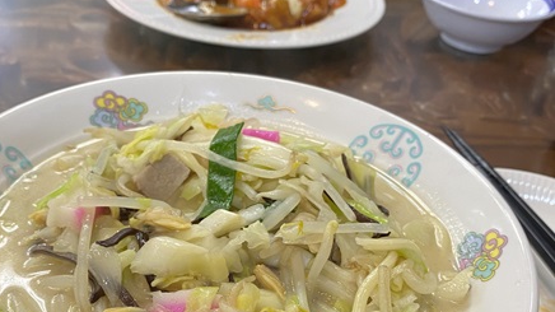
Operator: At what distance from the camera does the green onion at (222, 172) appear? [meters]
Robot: Approximately 0.421 meters.
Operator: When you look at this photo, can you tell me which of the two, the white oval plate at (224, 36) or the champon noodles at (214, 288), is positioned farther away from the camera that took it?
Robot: The white oval plate.
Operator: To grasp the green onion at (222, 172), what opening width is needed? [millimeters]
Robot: I'd estimate 14 millimeters.
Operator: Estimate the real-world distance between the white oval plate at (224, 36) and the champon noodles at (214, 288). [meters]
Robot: roughly 0.268 meters
